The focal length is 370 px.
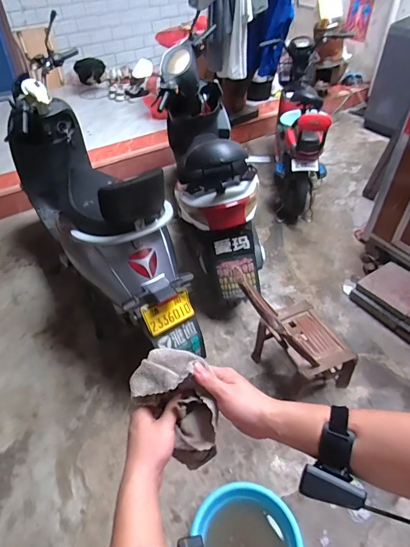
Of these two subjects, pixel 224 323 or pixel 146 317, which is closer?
pixel 146 317

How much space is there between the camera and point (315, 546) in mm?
1329

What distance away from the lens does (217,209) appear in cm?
160.7

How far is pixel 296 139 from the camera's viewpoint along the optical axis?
87.33 inches

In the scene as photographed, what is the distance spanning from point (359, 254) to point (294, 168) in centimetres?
66.1

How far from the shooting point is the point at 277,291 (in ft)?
6.934

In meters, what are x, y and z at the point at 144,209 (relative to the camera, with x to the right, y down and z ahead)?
(-0.206, -0.220, 1.245)

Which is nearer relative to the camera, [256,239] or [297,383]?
[297,383]

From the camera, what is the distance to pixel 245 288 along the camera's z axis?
4.471ft

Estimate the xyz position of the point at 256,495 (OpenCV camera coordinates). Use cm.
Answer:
(17.7, 76.5, 128.7)

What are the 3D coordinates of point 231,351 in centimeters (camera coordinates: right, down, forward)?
(13.3, 38.8, 185.5)

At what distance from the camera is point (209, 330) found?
1.922m

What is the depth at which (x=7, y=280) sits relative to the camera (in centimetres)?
220.0

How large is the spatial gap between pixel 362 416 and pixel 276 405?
10.0 centimetres

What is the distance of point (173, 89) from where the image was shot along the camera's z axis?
2019mm

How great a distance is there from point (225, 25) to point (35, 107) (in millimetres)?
1436

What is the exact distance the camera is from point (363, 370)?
5.678ft

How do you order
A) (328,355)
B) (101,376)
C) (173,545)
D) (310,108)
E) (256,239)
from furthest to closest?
(310,108) → (256,239) → (101,376) → (328,355) → (173,545)

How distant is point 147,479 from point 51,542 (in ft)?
3.970

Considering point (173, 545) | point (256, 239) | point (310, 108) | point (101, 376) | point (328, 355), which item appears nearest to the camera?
point (173, 545)

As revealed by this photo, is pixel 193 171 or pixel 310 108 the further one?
pixel 310 108

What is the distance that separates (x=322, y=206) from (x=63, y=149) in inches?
73.68

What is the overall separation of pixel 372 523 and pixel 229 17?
109.71 inches
